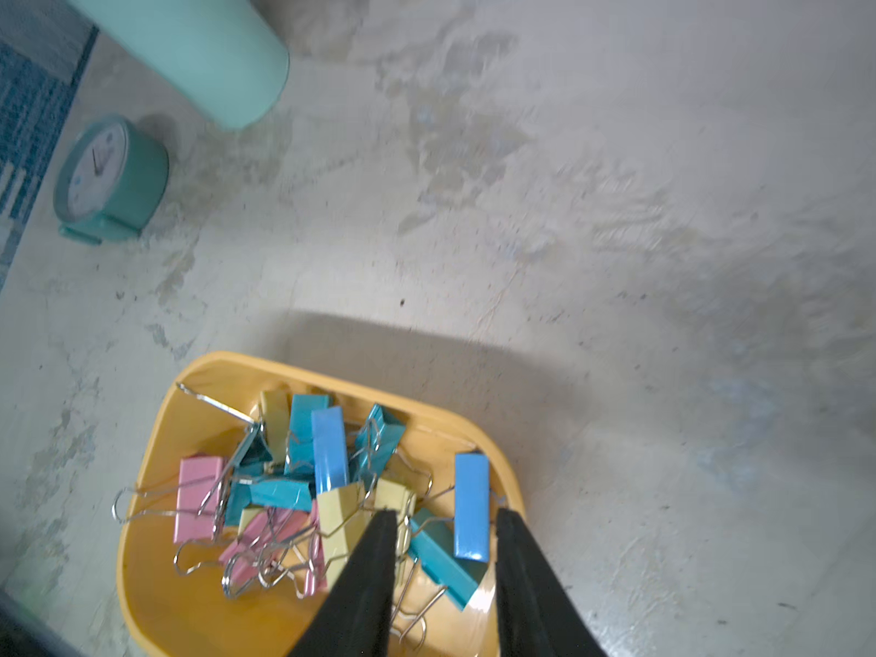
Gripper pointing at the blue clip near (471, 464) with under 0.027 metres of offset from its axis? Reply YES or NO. NO
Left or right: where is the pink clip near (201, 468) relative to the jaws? left
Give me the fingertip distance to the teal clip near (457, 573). 13.8 centimetres
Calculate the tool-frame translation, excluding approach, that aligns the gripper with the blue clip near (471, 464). right 1.2 centimetres / down 5.9 centimetres
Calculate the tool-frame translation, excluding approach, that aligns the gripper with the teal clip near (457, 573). right 0.6 centimetres / down 12.1 centimetres
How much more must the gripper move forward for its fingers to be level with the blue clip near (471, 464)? 8.0 centimetres
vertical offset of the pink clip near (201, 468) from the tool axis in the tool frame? down 10.9 centimetres
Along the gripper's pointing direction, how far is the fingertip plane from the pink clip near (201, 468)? 12.3 centimetres
